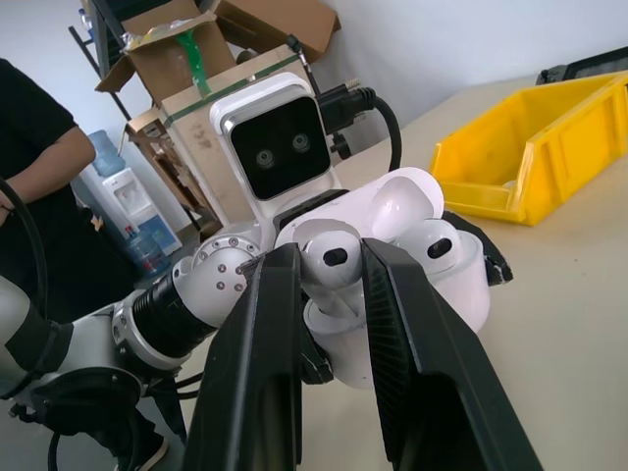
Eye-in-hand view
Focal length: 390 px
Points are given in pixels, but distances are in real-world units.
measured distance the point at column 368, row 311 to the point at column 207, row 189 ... 99.2 cm
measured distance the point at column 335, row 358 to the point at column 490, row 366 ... 5.8 cm
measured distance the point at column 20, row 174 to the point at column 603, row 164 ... 104.3 cm
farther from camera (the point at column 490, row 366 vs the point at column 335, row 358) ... The point at column 335, row 358
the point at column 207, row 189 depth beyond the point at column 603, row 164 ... 65.6 cm
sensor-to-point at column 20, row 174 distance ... 84.5 cm
